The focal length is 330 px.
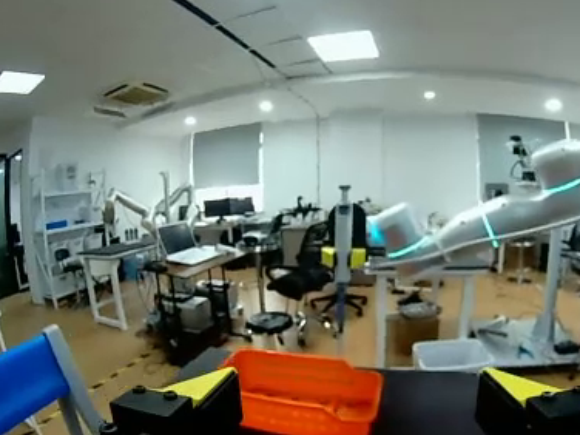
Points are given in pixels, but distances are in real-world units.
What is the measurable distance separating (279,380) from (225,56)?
10.658ft

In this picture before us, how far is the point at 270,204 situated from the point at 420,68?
3.449 meters

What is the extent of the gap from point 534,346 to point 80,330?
13.155 feet

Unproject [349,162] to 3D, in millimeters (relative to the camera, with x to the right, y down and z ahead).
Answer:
(932, -888, 5162)

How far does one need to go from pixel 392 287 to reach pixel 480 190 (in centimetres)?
250.4

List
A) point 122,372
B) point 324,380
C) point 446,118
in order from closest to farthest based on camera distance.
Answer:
point 324,380 < point 122,372 < point 446,118

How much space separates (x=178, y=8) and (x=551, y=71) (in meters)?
3.689

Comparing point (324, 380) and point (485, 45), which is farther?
point (485, 45)

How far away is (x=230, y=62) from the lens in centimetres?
327.7

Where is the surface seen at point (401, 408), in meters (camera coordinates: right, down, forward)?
(0.196, 0.354, 0.506)

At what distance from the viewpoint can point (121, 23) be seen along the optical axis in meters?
2.044

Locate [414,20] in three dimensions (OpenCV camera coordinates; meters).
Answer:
(0.927, -1.683, 2.238)

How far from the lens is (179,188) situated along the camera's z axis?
352.4 centimetres

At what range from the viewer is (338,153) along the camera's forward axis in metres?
5.216

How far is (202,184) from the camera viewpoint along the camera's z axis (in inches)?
249.44

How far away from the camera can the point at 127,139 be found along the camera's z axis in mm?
5102

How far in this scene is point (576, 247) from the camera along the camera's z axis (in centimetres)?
284.8

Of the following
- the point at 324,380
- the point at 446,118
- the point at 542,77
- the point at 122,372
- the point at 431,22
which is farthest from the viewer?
the point at 446,118

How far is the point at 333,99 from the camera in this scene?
4.482 meters

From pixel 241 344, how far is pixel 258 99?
10.798 feet

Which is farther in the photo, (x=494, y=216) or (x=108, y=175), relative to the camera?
(x=108, y=175)

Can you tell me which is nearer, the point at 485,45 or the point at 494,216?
the point at 494,216

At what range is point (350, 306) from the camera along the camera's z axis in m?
3.069
